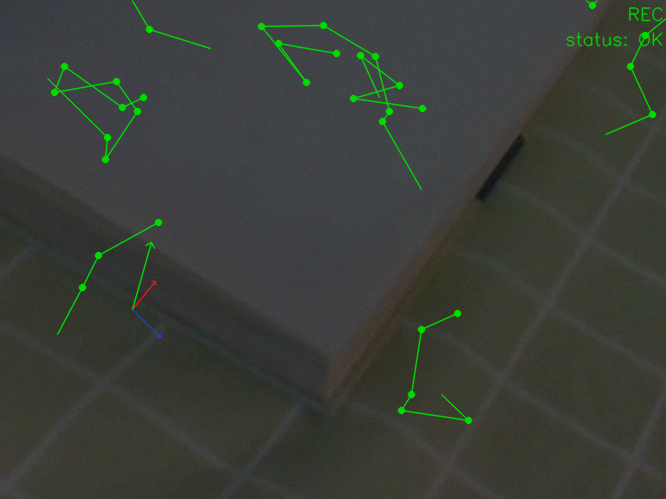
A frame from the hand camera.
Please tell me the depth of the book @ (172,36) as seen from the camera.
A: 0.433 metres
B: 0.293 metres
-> A
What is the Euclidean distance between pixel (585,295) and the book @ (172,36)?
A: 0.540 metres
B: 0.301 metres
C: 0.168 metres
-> C
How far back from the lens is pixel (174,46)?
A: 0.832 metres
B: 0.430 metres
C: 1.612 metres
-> B
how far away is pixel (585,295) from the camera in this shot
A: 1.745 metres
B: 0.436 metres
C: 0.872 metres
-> B
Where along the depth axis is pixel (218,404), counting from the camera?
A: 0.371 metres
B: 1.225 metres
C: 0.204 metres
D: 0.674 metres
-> A
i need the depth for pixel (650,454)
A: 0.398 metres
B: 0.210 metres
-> A
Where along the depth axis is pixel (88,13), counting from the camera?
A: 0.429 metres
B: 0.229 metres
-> A
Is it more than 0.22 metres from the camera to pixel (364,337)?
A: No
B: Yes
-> B
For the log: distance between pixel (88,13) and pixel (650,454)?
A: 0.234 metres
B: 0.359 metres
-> A
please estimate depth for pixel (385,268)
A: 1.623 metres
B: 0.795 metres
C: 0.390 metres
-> C
